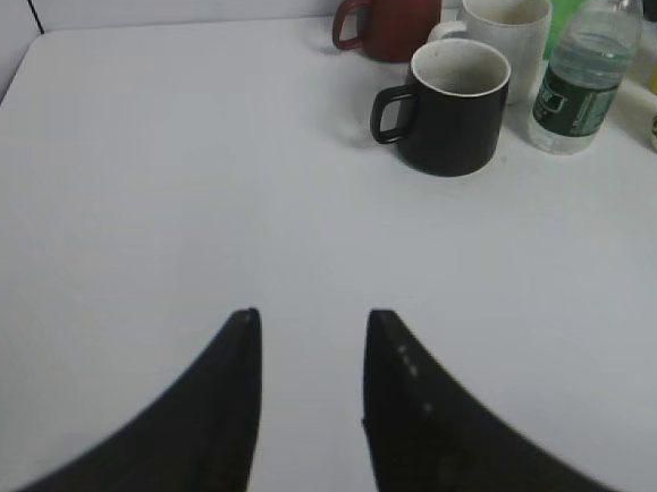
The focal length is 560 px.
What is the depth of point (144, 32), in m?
0.668
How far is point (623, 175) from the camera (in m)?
0.482
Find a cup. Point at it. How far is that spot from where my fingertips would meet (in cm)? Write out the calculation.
Where the fingertips would meet: at (312, 365), depth ≈ 12.0 cm
Cup: at (452, 95), depth ≈ 43.5 cm
Forward = object depth - fingertip depth = 43.5 - 12.0 = 31.5 cm
Right of the fingertips ≈ 11.6 cm
Down from the fingertips ≈ -11.7 cm
Distance = √(forward² + right² + down²) = √(31.5² + 11.6² + (-11.7)²) = 35.5 cm
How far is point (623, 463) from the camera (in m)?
0.323
